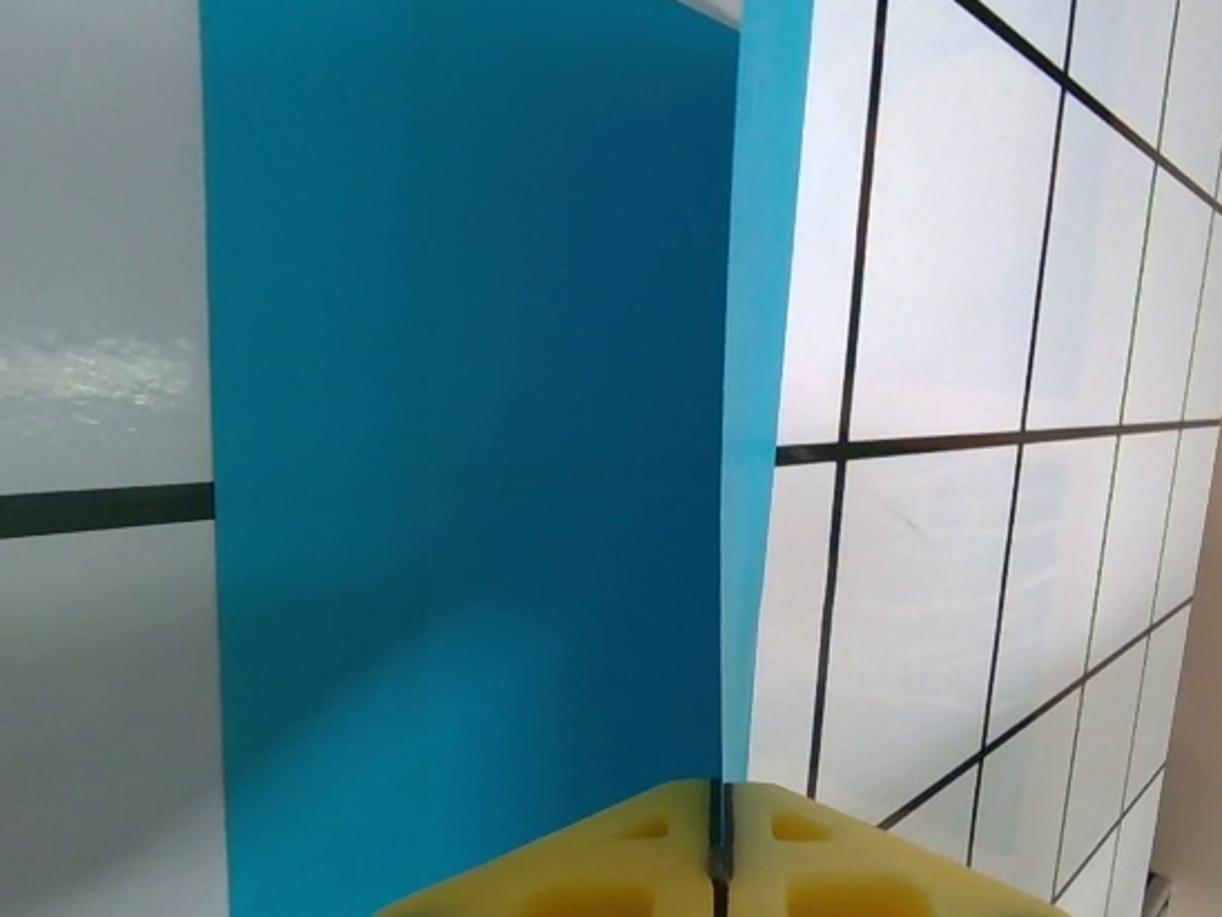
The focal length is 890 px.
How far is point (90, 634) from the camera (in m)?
0.085
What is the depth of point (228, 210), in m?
0.088
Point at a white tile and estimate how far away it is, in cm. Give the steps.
Pixel: (968, 108)
Opposite edges: (937, 432), (976, 21)
Apparent size = sqrt((976 - 937)**2 + (432 - 21)**2) = 413 px
Actual size ~ 9.5 cm
Depth = focal length * actual size / apparent size = 890 * 9.5 / 413 = 20.5 cm
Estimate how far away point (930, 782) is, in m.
0.250
